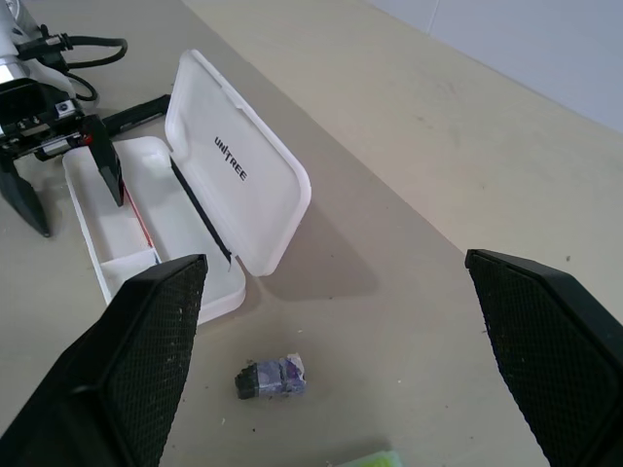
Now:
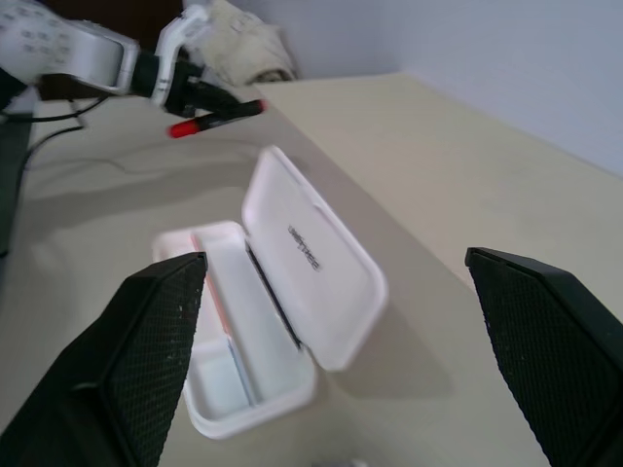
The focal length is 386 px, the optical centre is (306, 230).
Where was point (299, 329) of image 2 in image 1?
[226, 239]
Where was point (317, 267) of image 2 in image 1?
[245, 176]
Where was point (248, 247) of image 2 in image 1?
[173, 163]
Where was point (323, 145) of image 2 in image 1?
[252, 59]
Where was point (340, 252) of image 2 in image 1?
[265, 157]
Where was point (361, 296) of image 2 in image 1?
[287, 199]
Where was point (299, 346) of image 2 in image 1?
[229, 256]
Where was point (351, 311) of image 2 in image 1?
[278, 216]
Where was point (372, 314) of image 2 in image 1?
[298, 216]
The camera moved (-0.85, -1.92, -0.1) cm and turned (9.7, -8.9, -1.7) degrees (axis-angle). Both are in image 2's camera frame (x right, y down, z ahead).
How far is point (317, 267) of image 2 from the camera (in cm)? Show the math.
Match in image 1: (245, 176)
Lens distortion: small
Corrected for the turn = (245, 176) rotated by (-9.7, 8.9, 1.7) degrees = (307, 241)
Parallax in y = 241 - 267 = -26 px
Pixels from centre = 241 - 230 = 11 px
Depth = (focal length × move down - pixels from centre × move ahead) / parallax = (386 × (-1.92) - 11 × (-0.1)) / (-26) = (-741.12 - (-1.1)) / (-26) = -740.02 / (-26) = 28.5 cm
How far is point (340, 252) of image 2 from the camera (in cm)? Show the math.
Match in image 1: (265, 157)
Lens distortion: small
Corrected for the turn = (265, 157) rotated by (-9.7, 8.9, 1.7) degrees = (327, 223)
Parallax in y = 223 - 252 = -29 px
Pixels from centre = 223 - 230 = -7 px
Depth = (focal length × move down - pixels from centre × move ahead) / parallax = (386 × (-1.92) - (-7) × (-0.1)) / (-29) = (-741.12 - 0.7) / (-29) = -741.82 / (-29) = 25.6 cm
